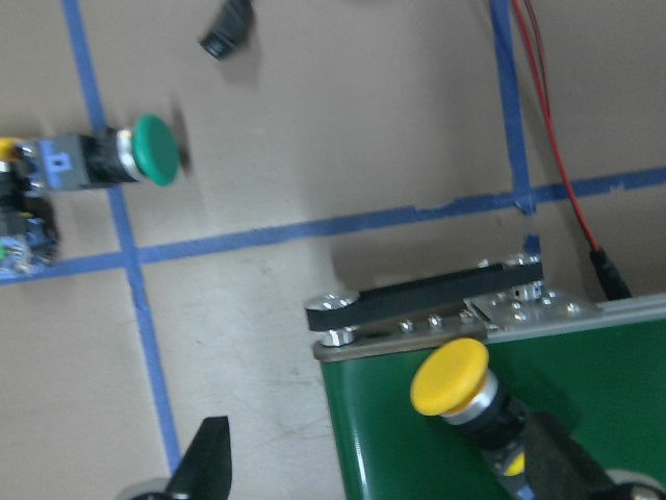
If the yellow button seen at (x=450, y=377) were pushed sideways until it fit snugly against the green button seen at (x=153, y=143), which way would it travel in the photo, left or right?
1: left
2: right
1
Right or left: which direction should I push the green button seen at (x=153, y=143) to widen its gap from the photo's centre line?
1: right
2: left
2
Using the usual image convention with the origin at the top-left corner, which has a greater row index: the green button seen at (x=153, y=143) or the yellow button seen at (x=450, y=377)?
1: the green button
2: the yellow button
2
